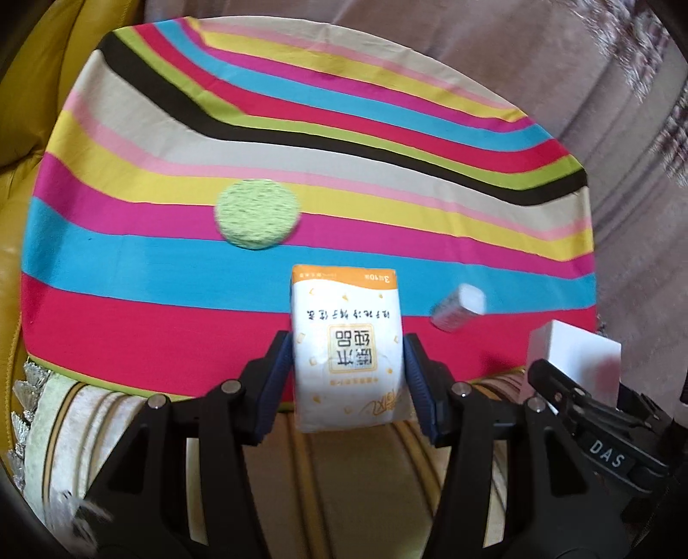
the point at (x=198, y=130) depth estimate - 0.268 metres
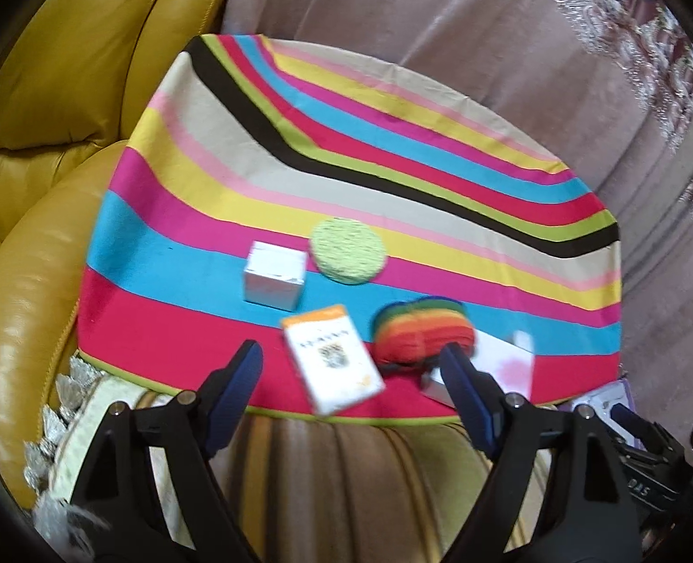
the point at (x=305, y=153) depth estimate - 0.368 metres
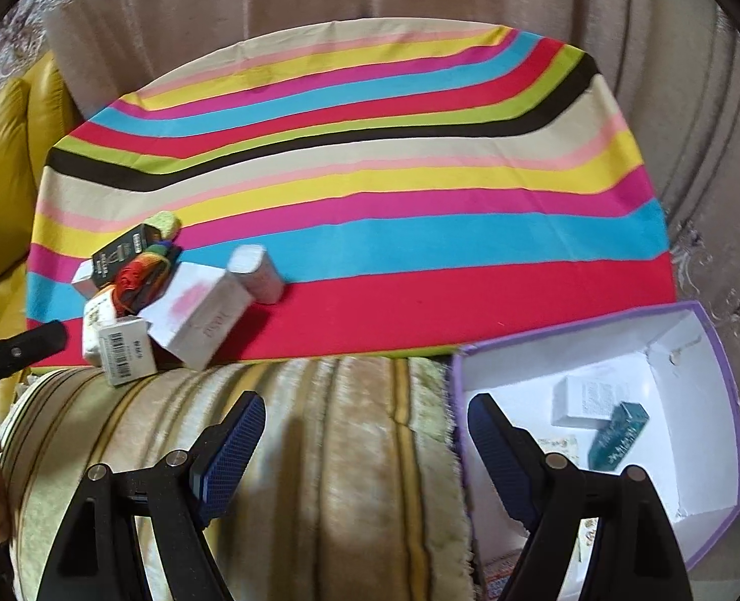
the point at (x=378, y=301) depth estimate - 0.225 metres
